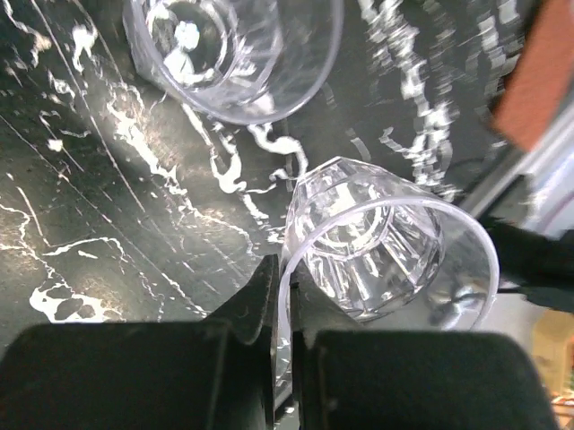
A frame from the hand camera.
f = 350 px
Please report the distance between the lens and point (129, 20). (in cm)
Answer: 18 cm
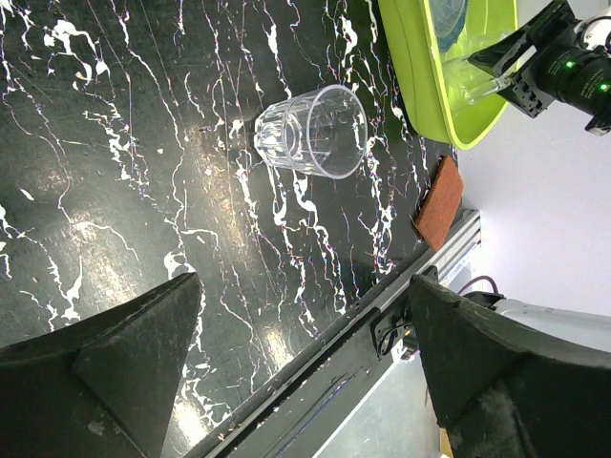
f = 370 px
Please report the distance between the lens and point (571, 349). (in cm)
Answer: 7 cm
